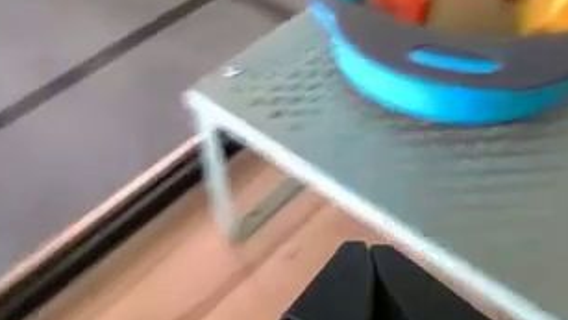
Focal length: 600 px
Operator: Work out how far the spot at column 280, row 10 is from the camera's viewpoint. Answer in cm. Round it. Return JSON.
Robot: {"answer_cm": 215}
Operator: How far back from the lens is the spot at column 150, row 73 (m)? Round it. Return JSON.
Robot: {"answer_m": 1.97}
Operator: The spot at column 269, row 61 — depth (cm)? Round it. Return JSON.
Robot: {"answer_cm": 36}
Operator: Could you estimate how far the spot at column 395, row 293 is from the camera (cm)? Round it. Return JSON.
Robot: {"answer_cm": 8}
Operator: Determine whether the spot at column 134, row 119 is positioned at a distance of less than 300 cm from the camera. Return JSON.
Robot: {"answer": true}
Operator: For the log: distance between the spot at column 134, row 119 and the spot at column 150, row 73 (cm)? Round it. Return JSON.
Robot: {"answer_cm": 22}
